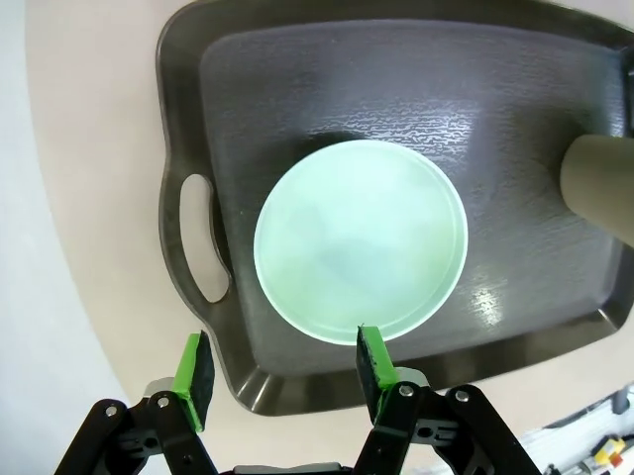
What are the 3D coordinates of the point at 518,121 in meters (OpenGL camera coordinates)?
(0.147, 0.087, -0.213)

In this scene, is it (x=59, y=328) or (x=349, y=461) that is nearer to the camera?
(x=59, y=328)

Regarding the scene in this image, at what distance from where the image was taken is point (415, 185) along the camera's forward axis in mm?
176

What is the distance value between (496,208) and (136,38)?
0.897 feet

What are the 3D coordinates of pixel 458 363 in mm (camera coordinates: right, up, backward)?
(123, -98, -270)

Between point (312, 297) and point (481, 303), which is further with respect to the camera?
point (481, 303)

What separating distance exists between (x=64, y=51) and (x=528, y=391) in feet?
1.68

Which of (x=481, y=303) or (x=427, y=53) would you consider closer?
(x=427, y=53)

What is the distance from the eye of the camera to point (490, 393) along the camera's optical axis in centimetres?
30.5

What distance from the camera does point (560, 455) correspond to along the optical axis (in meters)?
0.61

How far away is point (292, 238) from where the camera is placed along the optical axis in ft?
0.60

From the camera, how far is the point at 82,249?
234 millimetres

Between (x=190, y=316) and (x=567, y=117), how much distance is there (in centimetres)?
32.6

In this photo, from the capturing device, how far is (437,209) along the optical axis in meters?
0.18

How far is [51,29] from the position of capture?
0.573 ft

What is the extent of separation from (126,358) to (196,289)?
0.12m

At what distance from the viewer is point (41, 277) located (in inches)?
9.50
